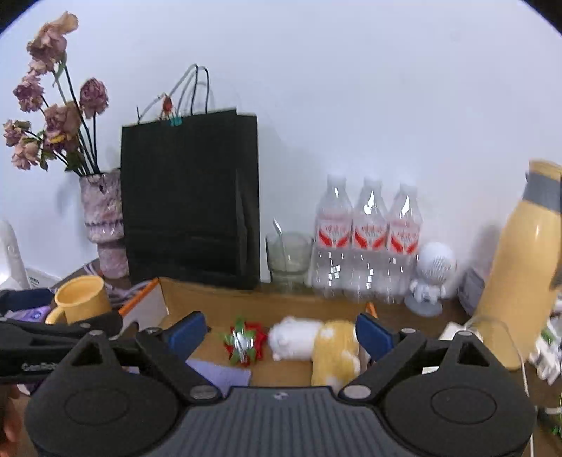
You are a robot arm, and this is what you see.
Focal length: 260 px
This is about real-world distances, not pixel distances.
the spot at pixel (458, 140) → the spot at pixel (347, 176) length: 23.2 cm.
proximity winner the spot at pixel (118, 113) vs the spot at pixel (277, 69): The spot at pixel (277, 69).
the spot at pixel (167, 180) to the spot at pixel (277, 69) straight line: 27.7 cm.
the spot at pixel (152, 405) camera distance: 4.7 cm.
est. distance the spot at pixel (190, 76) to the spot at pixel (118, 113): 21.0 cm.
